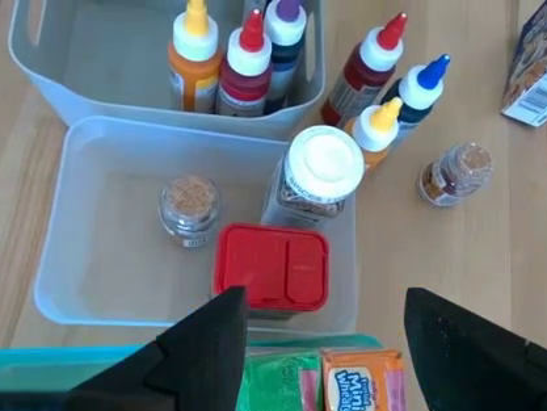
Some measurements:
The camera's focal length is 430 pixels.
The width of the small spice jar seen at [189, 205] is 37 mm.
